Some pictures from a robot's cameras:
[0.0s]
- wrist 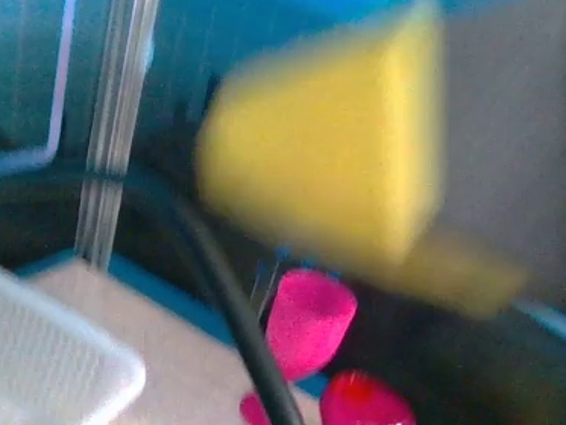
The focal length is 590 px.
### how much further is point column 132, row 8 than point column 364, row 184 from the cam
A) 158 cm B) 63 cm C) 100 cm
B) 63 cm

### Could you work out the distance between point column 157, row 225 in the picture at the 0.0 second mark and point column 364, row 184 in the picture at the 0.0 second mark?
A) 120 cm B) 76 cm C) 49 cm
B) 76 cm

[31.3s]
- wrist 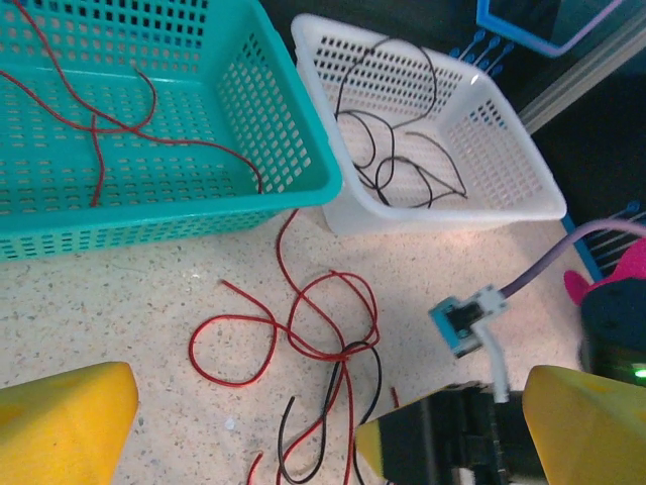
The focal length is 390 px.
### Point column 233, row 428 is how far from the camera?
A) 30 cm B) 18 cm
A) 30 cm

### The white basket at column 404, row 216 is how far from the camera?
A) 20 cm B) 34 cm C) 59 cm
B) 34 cm

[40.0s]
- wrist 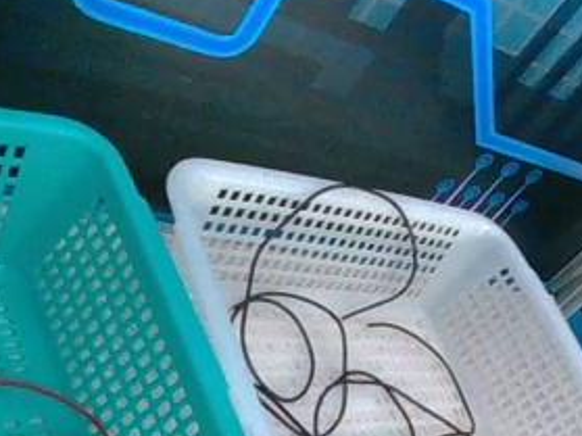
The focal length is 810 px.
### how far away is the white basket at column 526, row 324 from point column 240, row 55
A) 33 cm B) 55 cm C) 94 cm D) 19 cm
A) 33 cm

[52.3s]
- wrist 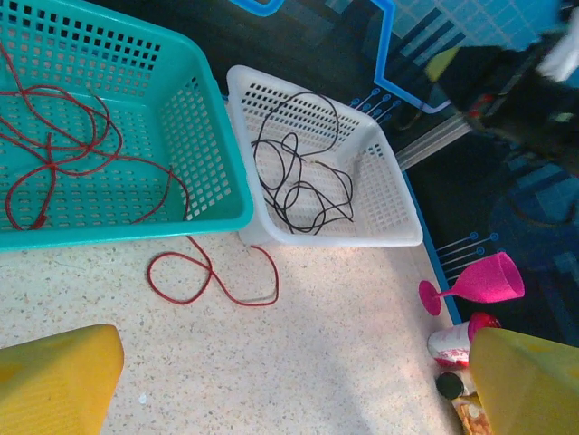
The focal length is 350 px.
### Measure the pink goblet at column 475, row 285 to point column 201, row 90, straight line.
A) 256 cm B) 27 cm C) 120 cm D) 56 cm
D) 56 cm

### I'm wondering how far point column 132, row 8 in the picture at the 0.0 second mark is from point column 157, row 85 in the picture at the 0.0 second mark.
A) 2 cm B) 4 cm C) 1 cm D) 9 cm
D) 9 cm

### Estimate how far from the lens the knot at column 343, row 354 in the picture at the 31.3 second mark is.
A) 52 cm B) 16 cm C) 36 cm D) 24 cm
C) 36 cm

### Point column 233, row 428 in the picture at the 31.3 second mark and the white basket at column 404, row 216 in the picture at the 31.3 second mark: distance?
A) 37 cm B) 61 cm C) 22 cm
C) 22 cm

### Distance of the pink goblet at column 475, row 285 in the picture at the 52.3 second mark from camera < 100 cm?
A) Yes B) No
A) Yes

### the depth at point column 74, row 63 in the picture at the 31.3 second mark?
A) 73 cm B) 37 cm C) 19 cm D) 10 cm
B) 37 cm

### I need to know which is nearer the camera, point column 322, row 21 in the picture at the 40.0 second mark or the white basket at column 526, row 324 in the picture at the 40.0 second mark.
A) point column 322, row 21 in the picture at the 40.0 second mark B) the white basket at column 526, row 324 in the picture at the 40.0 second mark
A) point column 322, row 21 in the picture at the 40.0 second mark

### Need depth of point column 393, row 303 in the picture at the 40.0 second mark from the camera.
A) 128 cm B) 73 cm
B) 73 cm

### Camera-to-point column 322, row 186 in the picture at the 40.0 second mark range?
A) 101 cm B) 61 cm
B) 61 cm

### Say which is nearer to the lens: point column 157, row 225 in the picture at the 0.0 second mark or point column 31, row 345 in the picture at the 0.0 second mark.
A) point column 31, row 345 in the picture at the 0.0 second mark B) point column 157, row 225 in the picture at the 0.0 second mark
A) point column 31, row 345 in the picture at the 0.0 second mark

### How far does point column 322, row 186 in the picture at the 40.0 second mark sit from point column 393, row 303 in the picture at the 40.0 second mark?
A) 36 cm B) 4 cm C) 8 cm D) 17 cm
D) 17 cm

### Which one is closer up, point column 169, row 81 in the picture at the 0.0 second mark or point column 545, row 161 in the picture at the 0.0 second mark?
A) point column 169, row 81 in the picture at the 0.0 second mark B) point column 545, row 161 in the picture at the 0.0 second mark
B) point column 545, row 161 in the picture at the 0.0 second mark

